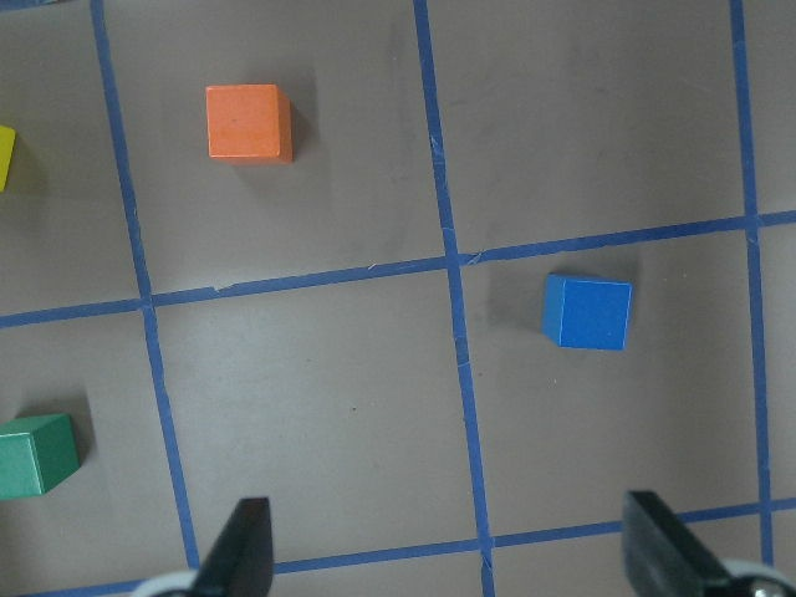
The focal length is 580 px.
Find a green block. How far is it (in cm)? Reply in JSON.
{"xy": [37, 444], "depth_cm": 42.6}
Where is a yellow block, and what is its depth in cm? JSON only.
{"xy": [6, 133], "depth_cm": 42.7}
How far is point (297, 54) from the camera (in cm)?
43.4
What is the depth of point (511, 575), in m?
0.485
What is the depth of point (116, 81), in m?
0.437
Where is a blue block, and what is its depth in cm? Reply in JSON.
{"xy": [587, 310], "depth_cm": 40.7}
